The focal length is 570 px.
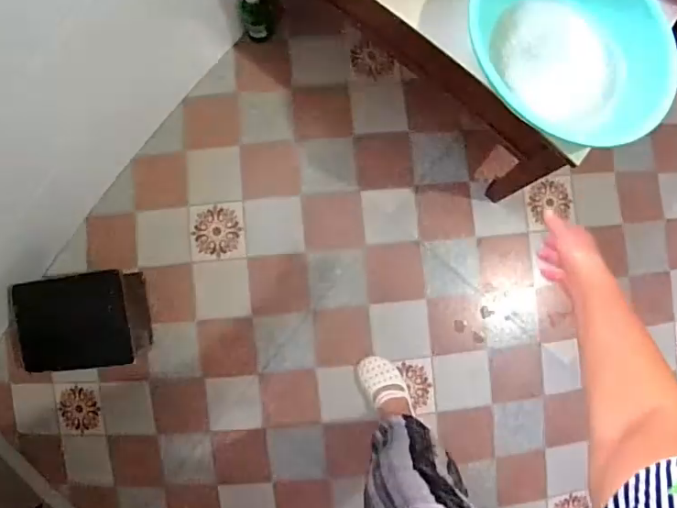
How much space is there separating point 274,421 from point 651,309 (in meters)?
1.047

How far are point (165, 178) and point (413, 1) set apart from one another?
31.83 inches

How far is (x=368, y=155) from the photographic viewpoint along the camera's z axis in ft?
4.681

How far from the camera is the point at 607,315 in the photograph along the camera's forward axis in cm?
48.7

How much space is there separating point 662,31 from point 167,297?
1.233 metres

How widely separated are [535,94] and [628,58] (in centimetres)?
19.2

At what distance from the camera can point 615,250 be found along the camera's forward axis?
1.403 m

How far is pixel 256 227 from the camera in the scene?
1.388m

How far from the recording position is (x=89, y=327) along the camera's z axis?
1123 mm

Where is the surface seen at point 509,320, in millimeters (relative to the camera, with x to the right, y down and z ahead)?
(437, 170, 1392)

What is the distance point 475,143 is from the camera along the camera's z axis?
4.750 ft

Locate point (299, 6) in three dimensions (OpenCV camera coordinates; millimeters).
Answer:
(-109, -674, 1435)

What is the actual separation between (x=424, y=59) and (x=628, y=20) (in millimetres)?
662

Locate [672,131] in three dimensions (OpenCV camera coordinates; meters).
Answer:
(1.022, -0.372, 1.477)

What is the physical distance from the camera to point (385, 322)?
135.7 cm

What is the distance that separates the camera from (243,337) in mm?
1366

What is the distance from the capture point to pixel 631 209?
143.5 centimetres
